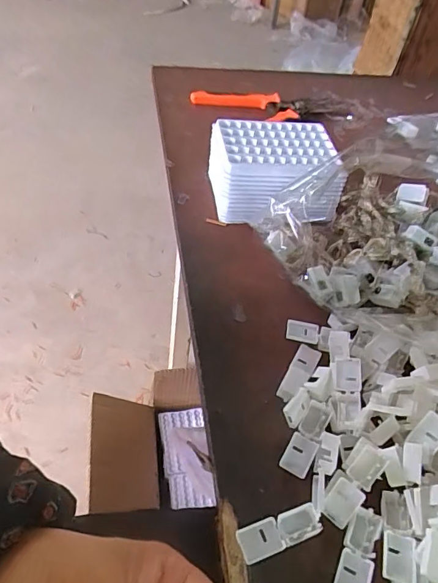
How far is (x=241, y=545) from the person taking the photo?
0.918ft

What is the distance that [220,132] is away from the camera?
0.488 metres

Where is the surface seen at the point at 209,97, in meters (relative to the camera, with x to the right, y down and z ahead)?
(-0.014, -0.278, 0.648)

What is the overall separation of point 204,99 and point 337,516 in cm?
56.1

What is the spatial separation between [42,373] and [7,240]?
0.526m

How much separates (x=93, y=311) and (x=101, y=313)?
23 mm

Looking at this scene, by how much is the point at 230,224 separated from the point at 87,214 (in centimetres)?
115.3

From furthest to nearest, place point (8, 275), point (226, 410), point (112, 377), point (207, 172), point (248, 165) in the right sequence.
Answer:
point (8, 275) > point (112, 377) > point (207, 172) > point (248, 165) > point (226, 410)

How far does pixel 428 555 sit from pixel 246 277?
0.836 feet

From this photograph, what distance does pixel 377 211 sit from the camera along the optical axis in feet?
1.382

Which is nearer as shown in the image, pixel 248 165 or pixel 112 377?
pixel 248 165

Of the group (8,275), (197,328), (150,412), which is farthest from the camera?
(8,275)

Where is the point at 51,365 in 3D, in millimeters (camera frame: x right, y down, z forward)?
(-424, 188, 1145)

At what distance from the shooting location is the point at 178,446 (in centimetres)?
83.3

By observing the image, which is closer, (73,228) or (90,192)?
(73,228)

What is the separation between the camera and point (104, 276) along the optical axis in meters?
1.382

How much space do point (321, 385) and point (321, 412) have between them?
20 mm

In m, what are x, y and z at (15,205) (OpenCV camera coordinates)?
(-0.705, -0.298, 1.570)

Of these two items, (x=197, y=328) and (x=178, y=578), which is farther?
(x=197, y=328)

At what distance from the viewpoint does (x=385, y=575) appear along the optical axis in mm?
274

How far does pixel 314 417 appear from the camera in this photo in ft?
1.135

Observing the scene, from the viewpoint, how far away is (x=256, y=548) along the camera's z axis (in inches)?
11.03

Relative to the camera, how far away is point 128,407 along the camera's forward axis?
2.903 feet
